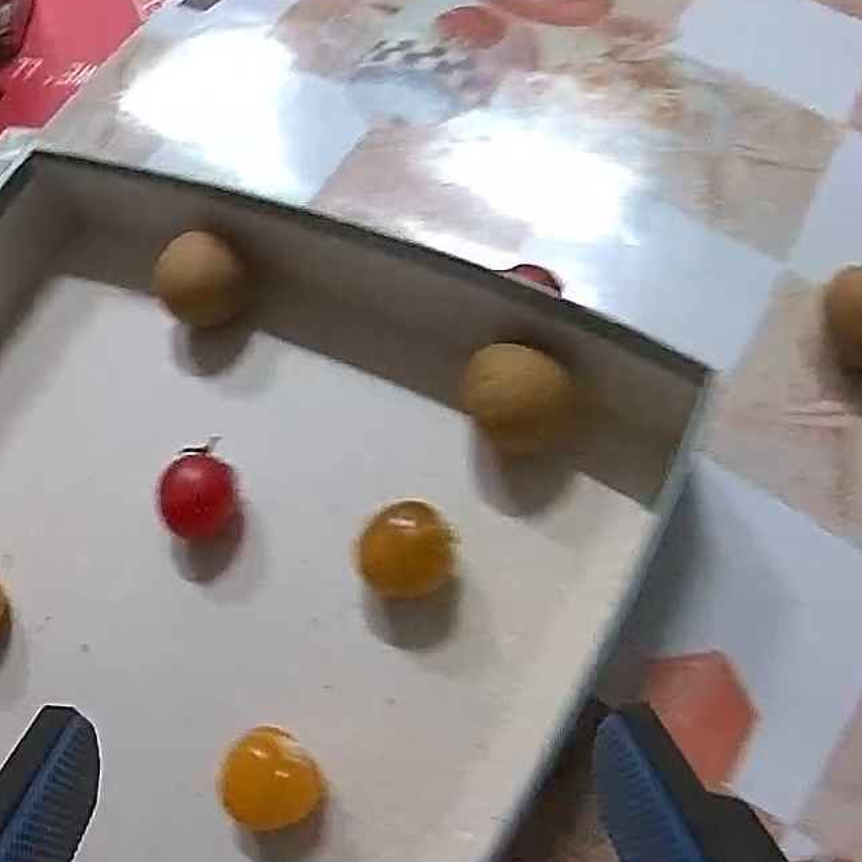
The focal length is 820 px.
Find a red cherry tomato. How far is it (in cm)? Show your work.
Position in the image: (197, 491)
Edge pixels: (197, 448), (197, 540)
Span in pixels = 540 - 448 = 92 px
Real span ≈ 2.2 cm
Distance = focal length · real span / span in pixels = 820 · 2.2 / 92 = 19.6 cm
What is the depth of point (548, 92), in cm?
22.7
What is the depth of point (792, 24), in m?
0.215
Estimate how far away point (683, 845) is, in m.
0.083
